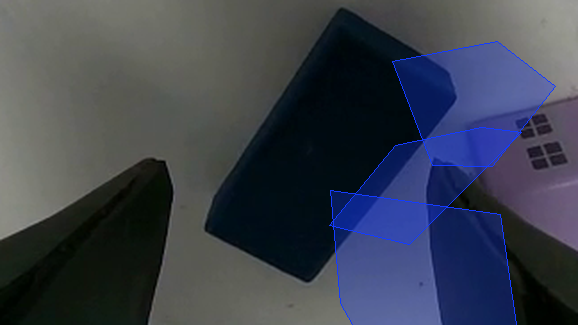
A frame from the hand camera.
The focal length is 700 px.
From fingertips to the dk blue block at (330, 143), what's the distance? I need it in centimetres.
Measured from the fingertips, the dk blue block at (330, 143) is 1.0 cm away.
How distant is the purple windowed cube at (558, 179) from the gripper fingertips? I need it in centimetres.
Right now, the purple windowed cube at (558, 179) is 5.3 cm from the gripper tips.
